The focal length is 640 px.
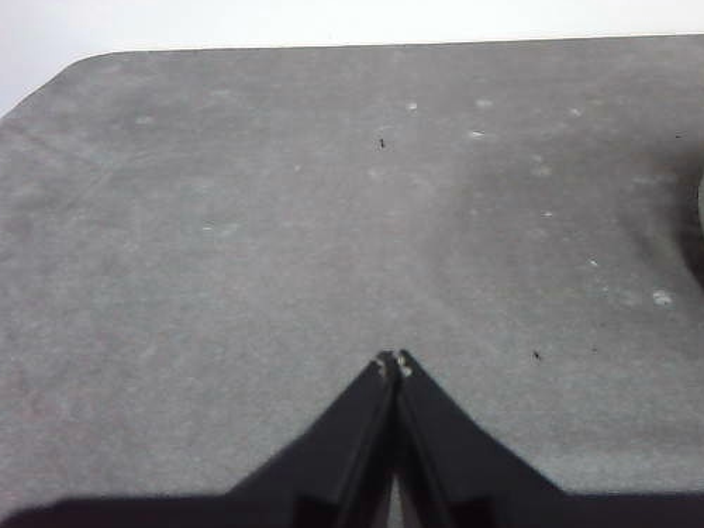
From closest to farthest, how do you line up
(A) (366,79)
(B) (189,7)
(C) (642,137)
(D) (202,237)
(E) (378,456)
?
(E) (378,456)
(D) (202,237)
(C) (642,137)
(A) (366,79)
(B) (189,7)

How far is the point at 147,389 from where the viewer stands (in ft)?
1.001

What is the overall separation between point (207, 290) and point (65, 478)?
0.124 metres

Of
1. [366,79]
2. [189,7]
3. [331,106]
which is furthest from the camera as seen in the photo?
[189,7]

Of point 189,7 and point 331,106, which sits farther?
point 189,7

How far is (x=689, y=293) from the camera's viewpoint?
0.344m

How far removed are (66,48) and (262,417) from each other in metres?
0.620

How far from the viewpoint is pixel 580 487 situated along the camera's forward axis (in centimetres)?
25.0

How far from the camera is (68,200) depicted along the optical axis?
18.05 inches

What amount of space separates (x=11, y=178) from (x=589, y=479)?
447 mm

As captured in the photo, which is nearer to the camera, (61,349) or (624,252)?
(61,349)

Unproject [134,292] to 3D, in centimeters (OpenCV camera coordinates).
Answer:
(-12.1, 1.6, 36.8)

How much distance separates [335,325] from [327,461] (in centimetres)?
24.7

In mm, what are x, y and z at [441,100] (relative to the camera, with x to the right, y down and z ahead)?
(84, -154, 591)

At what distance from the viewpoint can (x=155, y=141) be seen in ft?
1.761

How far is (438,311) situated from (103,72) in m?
0.528

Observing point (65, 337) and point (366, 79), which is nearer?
point (65, 337)

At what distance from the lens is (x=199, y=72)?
2.241ft

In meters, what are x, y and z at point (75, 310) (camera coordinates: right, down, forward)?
(-0.148, 0.025, 0.356)

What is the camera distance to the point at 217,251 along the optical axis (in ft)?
1.302

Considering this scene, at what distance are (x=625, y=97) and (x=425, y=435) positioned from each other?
22.46 inches

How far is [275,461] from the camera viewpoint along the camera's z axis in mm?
90

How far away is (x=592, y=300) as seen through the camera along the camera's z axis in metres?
0.342
